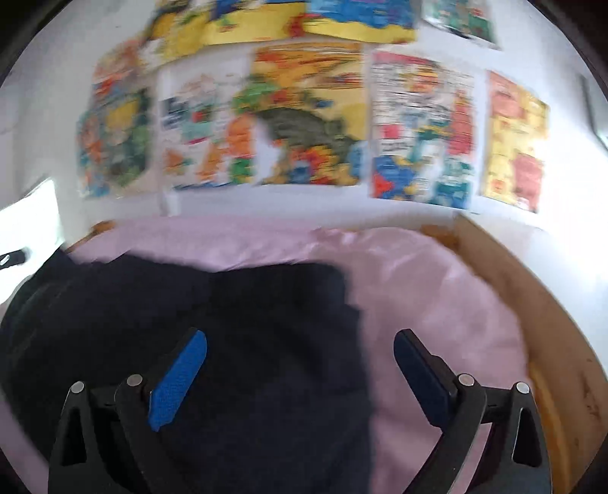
**Question:** How far does point (333,130) lie from the point of view of this shot, in cm? A rough figure will do.
**Answer:** ~45 cm

**Question:** How much distance separates the camera from point (490,220), in cm? A rough figure will do.
**Answer:** ~42 cm

**Question:** i need the depth for point (132,144)
(in cm) A rough figure will do.
**Answer:** ~51 cm

**Question:** How far away does point (403,363) sit from the point where this was shot, in cm? A rough figure will do.
**Answer:** ~9 cm

**Question:** depth from camera for point (437,96)
(in cm) A rough figure will do.
**Answer:** ~36 cm

**Question:** Report the depth value at point (160,213). (in cm) A rough figure will do.
**Answer:** ~62 cm

